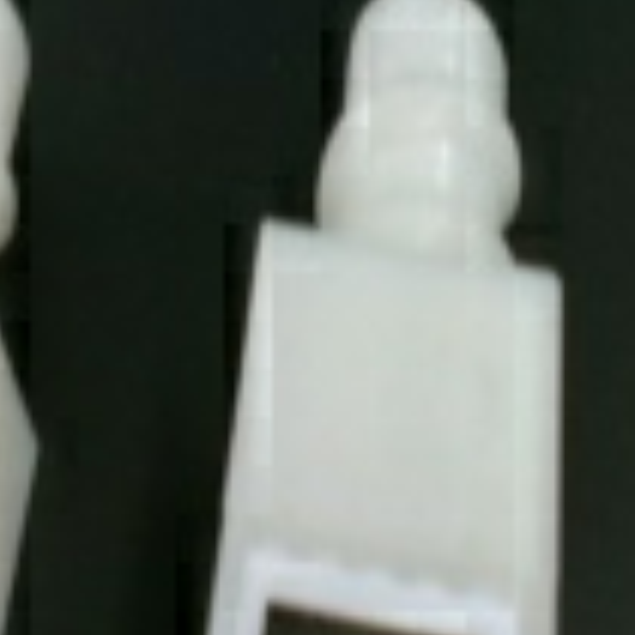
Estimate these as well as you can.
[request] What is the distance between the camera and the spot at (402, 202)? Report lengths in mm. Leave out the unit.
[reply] 104
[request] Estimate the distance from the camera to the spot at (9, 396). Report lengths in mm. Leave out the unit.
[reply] 115
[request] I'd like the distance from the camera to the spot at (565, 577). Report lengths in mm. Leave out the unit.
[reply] 116
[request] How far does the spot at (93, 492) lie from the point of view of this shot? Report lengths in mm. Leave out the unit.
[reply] 122
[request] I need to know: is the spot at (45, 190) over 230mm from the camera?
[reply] no
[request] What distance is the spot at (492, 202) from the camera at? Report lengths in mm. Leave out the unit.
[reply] 108
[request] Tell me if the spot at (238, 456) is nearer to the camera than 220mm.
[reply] yes
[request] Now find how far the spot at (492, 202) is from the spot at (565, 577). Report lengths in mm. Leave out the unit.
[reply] 28
